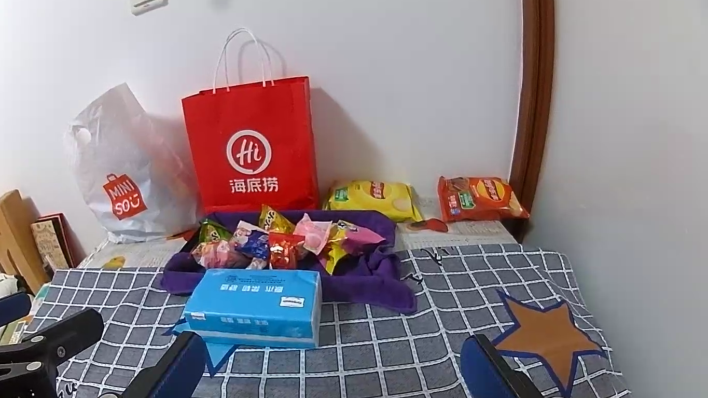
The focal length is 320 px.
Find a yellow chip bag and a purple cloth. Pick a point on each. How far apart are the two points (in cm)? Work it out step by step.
Yellow chip bag: pixel (392, 200), depth ~ 61.9 cm
Purple cloth: pixel (369, 277), depth ~ 41.3 cm
Gap across the image ~ 14.8 cm
Depth gap = 61.9 - 41.3 = 20.6 cm
Straight-line distance = sqrt(gap across the image**2 + depth gap**2) = sqrt(14.8**2 + 20.6**2) = 25.4 cm
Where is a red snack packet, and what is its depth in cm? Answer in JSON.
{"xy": [282, 245], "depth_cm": 46.9}
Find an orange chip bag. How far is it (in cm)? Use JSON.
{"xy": [463, 198], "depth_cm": 61.5}
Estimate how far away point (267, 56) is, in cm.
53.5
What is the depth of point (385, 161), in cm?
66.5
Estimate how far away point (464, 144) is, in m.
0.64
